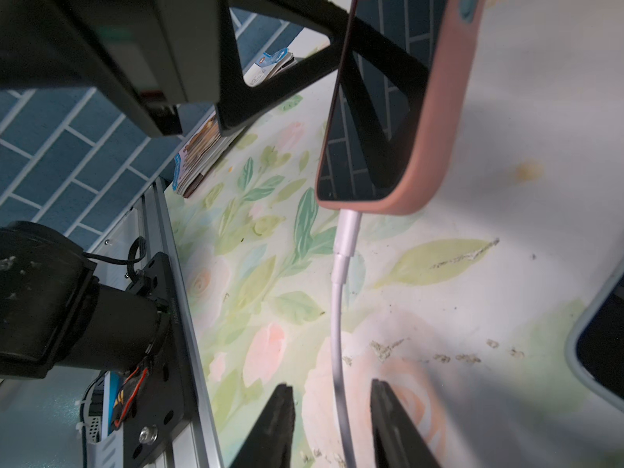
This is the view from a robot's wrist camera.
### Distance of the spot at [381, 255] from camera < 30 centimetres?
yes

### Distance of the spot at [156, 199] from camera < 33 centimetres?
no

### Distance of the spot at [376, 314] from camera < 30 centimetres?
yes

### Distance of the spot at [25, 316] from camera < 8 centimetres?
no

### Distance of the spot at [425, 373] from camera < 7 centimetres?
no

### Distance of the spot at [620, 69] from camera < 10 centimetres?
no

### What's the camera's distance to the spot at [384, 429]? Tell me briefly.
The spot at [384, 429] is at a depth of 7 centimetres.

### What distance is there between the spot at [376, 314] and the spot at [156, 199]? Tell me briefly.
Between the spot at [376, 314] and the spot at [156, 199], the distance is 43 centimetres.

